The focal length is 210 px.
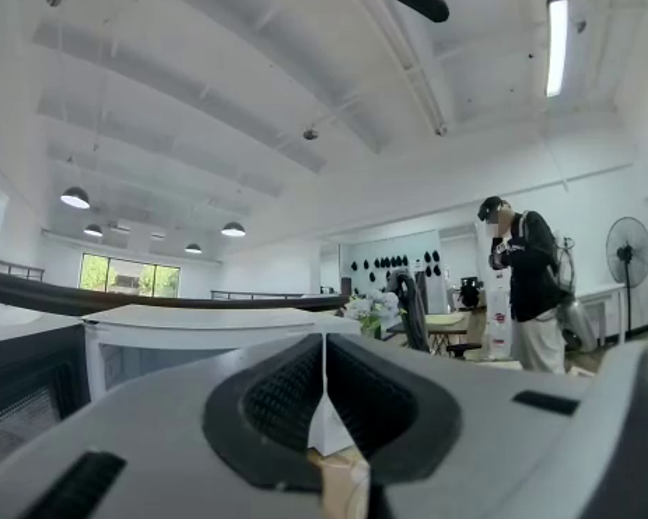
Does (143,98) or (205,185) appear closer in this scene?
(143,98)

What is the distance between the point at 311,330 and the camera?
0.32m

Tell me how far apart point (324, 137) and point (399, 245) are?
3.11 metres

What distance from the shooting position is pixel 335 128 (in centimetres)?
304.1

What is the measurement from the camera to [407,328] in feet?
3.54

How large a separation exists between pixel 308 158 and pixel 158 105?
2850mm

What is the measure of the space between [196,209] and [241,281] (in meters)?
2.36

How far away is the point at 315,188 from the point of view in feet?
14.12

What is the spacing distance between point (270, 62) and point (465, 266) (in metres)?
5.34

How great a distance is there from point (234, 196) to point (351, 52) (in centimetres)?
423.6

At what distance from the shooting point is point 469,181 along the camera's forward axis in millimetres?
2602

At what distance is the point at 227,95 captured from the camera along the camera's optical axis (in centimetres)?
228.9

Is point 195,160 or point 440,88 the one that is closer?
point 440,88

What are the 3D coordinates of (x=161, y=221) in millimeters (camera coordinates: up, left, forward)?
(912, 4473, 4858)

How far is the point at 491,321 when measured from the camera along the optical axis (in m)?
2.95

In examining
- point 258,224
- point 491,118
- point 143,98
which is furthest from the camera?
point 258,224

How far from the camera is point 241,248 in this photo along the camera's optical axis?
5574 millimetres

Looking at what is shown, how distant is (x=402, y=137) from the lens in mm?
3218

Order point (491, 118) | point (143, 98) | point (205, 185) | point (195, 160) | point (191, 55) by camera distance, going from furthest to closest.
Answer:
point (205, 185) → point (195, 160) → point (491, 118) → point (143, 98) → point (191, 55)

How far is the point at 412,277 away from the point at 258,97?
3062 millimetres

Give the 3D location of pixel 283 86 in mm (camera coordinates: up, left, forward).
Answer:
(2298, 541, 2203)

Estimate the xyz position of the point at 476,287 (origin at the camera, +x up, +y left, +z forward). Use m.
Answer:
(-0.765, -3.622, 4.466)
